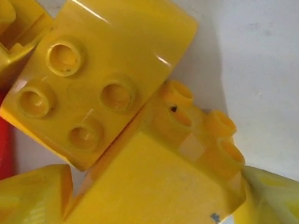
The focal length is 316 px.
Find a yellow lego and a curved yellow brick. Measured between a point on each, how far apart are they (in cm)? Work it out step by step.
Yellow lego: at (165, 188), depth ≈ 7.7 cm
Curved yellow brick: at (97, 87), depth ≈ 8.2 cm
Offset in the image plane ≈ 3.0 cm
Depth offset = 8.2 - 7.7 = 0.5 cm
Straight-line distance = sqrt(offset in the image plane^2 + depth offset^2) = sqrt(3.0^2 + 0.5^2) = 3.0 cm
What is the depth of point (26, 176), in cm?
8.1
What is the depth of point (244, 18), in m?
0.09
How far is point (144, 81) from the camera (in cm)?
8.2
